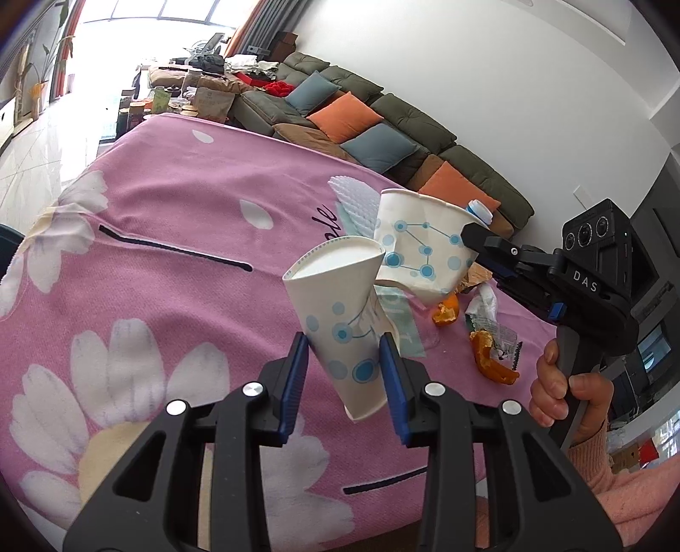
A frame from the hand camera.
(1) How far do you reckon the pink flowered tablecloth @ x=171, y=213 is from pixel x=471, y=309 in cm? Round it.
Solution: 36
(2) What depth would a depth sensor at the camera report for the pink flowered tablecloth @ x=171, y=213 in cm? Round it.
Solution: 18
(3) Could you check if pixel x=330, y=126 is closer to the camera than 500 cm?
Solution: Yes.
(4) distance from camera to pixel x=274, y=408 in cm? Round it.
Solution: 7
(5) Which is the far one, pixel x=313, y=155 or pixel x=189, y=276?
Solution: pixel x=313, y=155
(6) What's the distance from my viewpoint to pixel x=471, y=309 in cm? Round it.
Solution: 32
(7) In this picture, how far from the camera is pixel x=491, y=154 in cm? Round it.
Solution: 175
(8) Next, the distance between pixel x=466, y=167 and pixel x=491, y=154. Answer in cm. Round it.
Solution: 31
